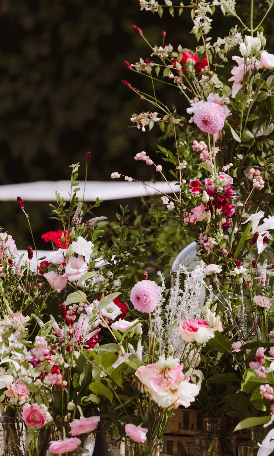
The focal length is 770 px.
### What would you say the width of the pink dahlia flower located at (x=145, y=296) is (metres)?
around 0.05 m

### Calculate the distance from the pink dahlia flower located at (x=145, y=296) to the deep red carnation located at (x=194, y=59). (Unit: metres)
around 0.64 m

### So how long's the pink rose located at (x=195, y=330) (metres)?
around 0.06 m

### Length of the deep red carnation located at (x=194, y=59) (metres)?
around 0.07 m

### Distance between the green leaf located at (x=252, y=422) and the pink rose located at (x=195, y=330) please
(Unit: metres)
around 0.18 m

